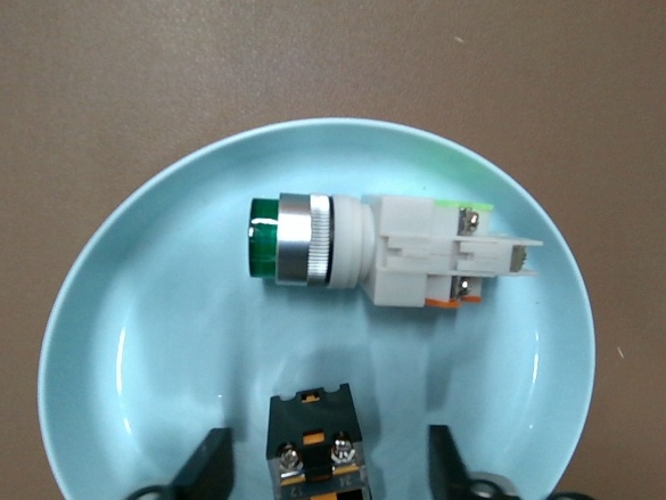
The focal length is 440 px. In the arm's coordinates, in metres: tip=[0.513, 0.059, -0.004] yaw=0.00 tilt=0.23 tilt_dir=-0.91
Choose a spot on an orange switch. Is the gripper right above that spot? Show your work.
Orange switch: pixel (320, 467)
Going straight down, the gripper lands at: (332, 445)
Gap right in the image ≈ -0.006 m
Gap up in the image ≈ 0.014 m (as if seen from straight overhead; perspective puts the point's pixel below the landing spot)
Image right, in the arm's axes = (cos(yaw), sin(yaw)) = (cos(0.00), sin(0.00)) = (1.000, 0.000)
Image up, in the arm's axes = (-sin(yaw), cos(yaw)) = (0.000, 1.000)
Move = gap right × image right + gap up × image up = -0.006 × (1.000, 0.000) + 0.014 × (0.000, 1.000) = (-0.006, 0.014) m
Target = tip + move = (0.513, 0.059) + (-0.006, 0.014) = (0.507, 0.073) m
Length of the move = √((-0.006)² + 0.014²) = 0.015 m
Lined up (within 0.02 m)? 0.015 < 0.02, so yes
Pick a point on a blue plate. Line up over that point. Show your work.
Blue plate: pixel (128, 341)
Going straight down, the gripper lands at: (332, 445)
Gap right in the image ≈ -0.065 m
Gap up in the image ≈ 0.047 m
Image right, in the arm's axes = (cos(yaw), sin(yaw)) = (cos(0.00), sin(0.00)) = (1.000, 0.000)
Image up, in the arm's axes = (-sin(yaw), cos(yaw)) = (0.000, 1.000)
Move = gap right × image right + gap up × image up = -0.065 × (1.000, 0.000) + 0.047 × (0.000, 1.000) = (-0.065, 0.047) m
Target = tip + move = (0.513, 0.059) + (-0.065, 0.047) = (0.448, 0.106) m
Length of the move = √((-0.065)² + 0.047²) = 0.080 m
Already lined up (within 0.02 m)? 0.080 ≥ 0.02, so no
